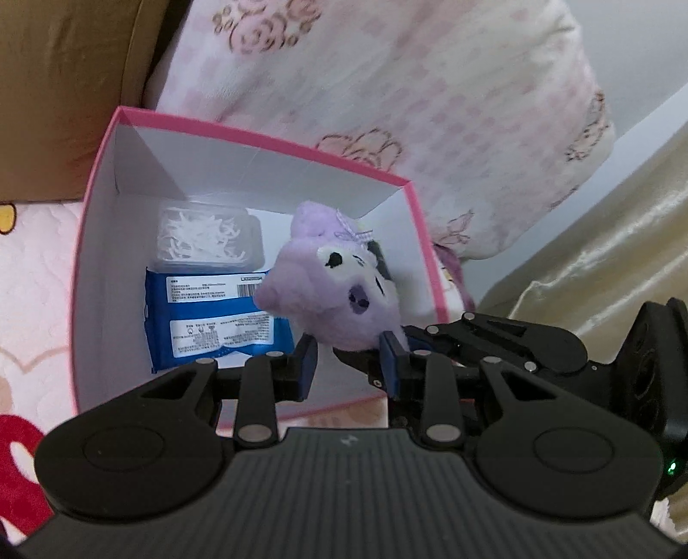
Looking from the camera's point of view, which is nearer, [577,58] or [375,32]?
[375,32]

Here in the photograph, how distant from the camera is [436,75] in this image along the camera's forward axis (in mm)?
231

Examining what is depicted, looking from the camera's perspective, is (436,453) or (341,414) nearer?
(436,453)

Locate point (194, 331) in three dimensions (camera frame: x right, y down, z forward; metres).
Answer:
(-0.121, 0.051, 0.228)

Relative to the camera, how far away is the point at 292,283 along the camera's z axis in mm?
139

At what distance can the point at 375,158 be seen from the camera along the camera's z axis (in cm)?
30.4

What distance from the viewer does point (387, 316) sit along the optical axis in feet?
0.509

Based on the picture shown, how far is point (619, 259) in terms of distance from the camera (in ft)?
1.589

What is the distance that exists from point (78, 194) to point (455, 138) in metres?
0.366

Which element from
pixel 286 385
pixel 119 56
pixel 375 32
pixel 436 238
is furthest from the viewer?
pixel 436 238

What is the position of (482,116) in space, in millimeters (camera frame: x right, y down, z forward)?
(136, -151, 279)

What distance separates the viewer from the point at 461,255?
0.507m

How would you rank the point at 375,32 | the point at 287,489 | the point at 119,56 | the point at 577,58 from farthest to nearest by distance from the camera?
the point at 577,58
the point at 375,32
the point at 119,56
the point at 287,489

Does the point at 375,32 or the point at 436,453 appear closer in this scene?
the point at 436,453

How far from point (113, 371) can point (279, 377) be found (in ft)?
0.616

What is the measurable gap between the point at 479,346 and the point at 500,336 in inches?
0.69

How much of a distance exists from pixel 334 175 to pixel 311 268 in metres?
0.174

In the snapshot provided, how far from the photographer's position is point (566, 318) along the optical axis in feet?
1.980

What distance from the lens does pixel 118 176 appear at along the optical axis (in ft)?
0.711

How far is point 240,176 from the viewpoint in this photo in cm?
26.5

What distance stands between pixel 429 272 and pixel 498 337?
5.26 inches

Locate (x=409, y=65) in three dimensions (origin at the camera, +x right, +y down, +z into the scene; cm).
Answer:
(4.9, -16.0, 21.7)

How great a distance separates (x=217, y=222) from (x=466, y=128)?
10.21 inches
